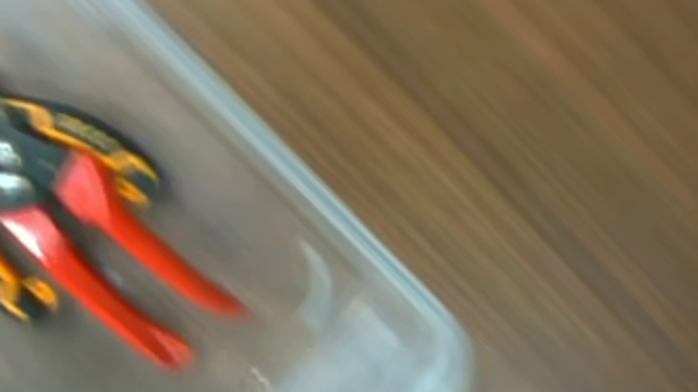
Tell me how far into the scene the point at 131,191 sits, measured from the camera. 27.9 cm.
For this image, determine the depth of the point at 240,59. 30.1 cm.
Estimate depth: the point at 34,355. 29.5 cm.
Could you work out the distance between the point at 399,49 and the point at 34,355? 21.7 cm.
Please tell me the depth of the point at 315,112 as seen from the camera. 31.0 cm.
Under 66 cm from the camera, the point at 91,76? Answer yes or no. Yes.
